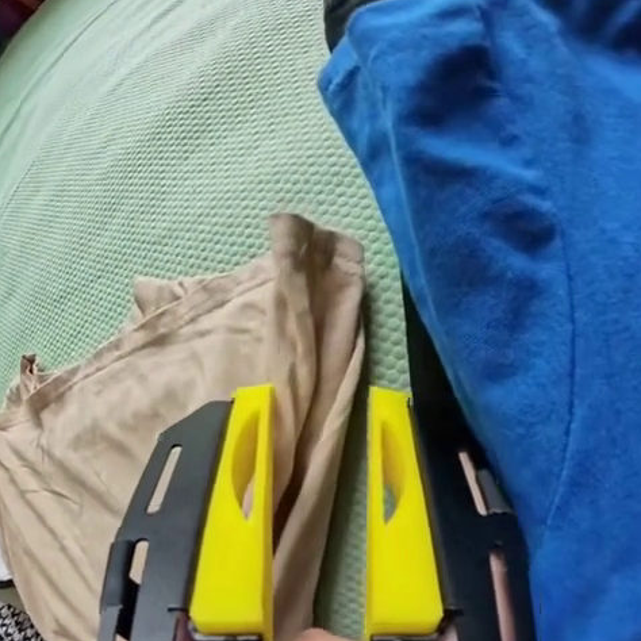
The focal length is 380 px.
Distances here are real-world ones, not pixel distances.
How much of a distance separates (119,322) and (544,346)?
0.345 meters

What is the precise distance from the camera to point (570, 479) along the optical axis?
87 mm

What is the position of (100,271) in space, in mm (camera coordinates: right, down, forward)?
(-222, -59, 355)

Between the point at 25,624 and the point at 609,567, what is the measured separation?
116.5 centimetres

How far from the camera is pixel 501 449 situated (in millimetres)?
103

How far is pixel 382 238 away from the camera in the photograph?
0.233 meters

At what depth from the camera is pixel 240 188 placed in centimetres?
29.2

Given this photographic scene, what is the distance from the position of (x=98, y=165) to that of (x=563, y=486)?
503 mm

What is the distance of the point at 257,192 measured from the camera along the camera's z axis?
0.283 meters

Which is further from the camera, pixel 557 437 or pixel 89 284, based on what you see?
pixel 89 284

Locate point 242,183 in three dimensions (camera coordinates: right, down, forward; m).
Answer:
(-0.060, -0.110, 0.292)

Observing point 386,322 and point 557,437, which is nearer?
point 557,437

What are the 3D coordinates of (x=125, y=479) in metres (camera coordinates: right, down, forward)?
(-0.183, 0.138, 0.301)

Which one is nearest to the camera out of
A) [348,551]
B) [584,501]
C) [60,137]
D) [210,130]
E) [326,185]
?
[584,501]

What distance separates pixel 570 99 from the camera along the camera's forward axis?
0.101 m

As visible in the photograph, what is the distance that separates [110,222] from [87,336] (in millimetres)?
118

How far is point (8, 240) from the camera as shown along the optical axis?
1.558ft

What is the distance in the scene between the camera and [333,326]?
22.1 centimetres

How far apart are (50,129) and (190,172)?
0.404 metres

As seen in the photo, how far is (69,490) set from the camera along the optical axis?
33.6 centimetres

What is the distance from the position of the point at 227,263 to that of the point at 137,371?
0.127 meters

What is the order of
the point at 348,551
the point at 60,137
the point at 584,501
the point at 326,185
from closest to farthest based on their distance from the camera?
the point at 584,501 → the point at 348,551 → the point at 326,185 → the point at 60,137

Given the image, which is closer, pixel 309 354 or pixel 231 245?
pixel 309 354
